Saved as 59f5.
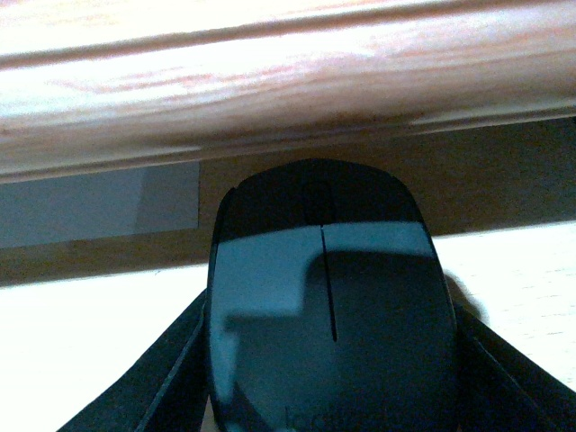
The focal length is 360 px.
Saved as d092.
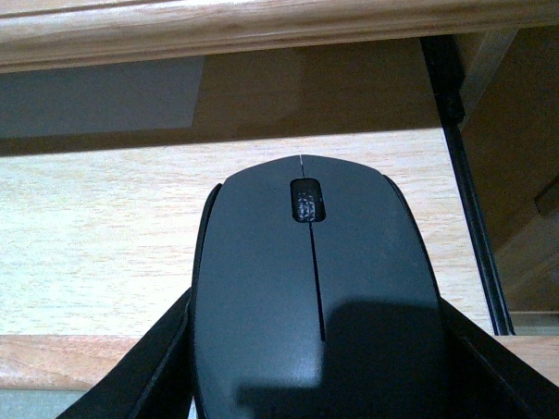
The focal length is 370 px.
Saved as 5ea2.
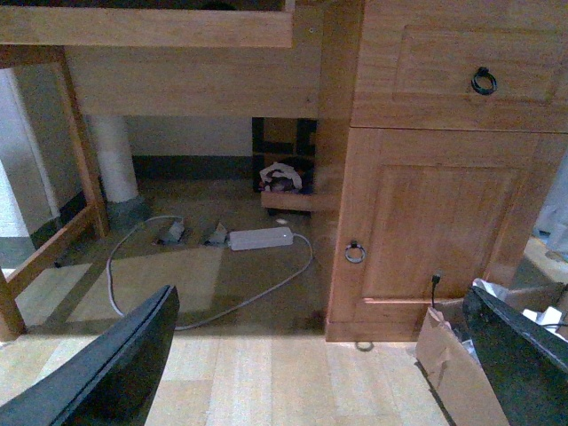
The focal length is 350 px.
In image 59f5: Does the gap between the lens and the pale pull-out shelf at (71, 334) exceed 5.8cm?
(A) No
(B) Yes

B

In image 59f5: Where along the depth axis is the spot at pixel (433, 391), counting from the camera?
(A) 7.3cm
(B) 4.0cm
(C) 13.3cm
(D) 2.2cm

A

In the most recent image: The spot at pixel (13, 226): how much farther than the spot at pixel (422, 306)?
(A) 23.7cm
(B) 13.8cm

A

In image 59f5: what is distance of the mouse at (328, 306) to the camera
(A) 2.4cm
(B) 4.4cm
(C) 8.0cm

C

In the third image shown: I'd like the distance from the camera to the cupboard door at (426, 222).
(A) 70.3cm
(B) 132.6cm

A

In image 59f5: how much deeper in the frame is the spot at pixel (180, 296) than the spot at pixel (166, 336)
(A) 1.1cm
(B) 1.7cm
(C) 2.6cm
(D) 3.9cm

D

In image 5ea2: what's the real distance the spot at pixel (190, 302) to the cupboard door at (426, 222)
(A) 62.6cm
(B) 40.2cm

A

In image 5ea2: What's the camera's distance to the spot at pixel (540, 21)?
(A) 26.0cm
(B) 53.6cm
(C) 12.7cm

B

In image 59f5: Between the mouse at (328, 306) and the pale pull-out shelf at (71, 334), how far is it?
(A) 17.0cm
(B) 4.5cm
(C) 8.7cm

C

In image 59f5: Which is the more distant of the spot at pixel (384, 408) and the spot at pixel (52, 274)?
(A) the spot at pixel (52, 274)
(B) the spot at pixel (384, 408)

A

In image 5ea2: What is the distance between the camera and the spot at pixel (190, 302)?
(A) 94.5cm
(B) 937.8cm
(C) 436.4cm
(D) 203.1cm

A

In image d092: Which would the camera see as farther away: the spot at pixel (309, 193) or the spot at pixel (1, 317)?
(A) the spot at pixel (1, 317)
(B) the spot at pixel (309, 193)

A

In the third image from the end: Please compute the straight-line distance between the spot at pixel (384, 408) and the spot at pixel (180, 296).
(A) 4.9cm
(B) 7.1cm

B

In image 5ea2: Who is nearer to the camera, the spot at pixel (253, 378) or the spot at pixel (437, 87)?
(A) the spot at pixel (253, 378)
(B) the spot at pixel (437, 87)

B

